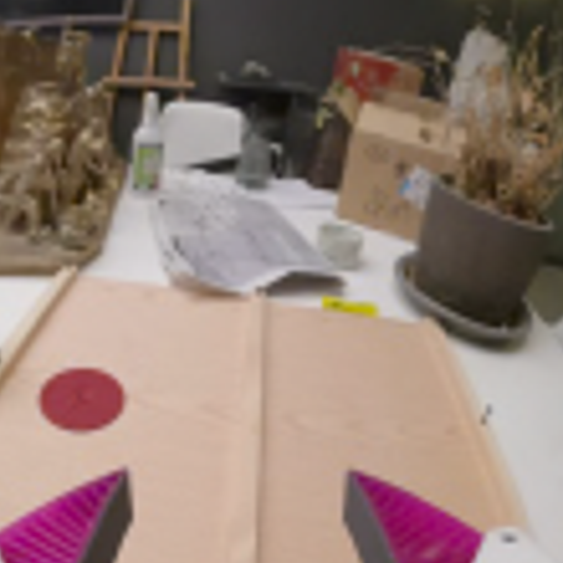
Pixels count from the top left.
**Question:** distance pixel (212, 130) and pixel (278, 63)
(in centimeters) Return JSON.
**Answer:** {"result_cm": 89.0}

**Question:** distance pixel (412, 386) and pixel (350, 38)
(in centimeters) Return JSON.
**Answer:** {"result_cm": 235.0}

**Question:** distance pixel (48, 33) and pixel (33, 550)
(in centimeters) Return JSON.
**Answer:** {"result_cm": 272.1}

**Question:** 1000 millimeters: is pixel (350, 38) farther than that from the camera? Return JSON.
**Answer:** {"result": true}

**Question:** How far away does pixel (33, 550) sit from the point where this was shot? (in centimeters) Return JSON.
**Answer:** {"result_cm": 8.6}

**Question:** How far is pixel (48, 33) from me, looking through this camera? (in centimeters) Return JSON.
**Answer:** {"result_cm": 199.3}

